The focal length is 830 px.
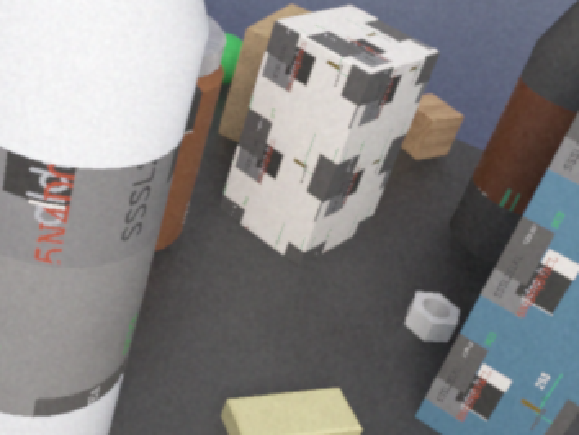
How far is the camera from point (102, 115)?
23.3cm

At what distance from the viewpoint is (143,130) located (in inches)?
9.62

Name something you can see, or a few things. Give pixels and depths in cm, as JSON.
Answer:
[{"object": "bottle", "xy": [565, 77], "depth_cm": 48.9}, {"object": "nut", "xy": [432, 318], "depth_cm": 46.5}]

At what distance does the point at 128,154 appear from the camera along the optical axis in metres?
0.246

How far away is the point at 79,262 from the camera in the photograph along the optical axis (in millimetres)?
263

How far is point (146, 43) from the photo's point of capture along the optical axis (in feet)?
0.747

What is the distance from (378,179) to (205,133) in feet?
0.424

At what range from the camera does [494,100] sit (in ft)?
9.349

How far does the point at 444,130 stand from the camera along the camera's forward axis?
646 mm

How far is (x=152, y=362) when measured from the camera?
0.395 m

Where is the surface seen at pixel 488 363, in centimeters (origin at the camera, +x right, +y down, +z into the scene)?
(8.9, 6.6, 38.5)

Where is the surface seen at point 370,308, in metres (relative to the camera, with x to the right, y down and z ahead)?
(0.046, 0.051, 0.479)
